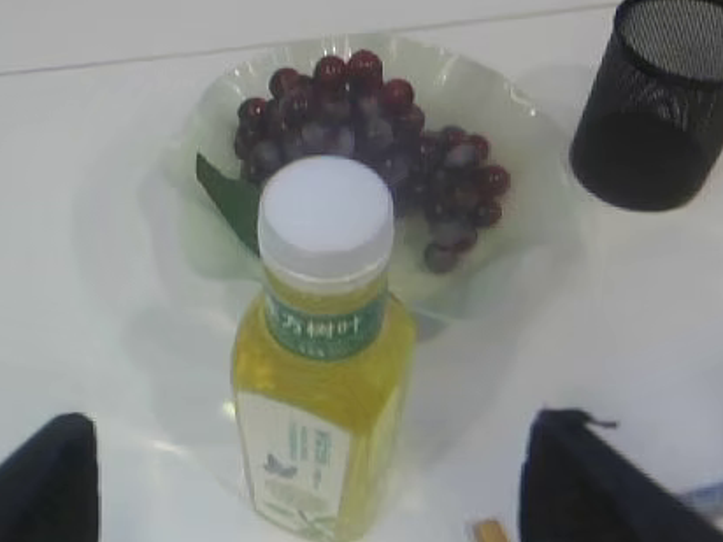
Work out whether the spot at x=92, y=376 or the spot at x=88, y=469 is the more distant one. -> the spot at x=92, y=376
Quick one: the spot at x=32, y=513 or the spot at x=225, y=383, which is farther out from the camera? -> the spot at x=225, y=383
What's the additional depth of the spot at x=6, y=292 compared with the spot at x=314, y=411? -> 18 centimetres
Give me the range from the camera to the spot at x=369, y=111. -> 45 centimetres
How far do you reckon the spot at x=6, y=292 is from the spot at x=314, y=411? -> 26 centimetres
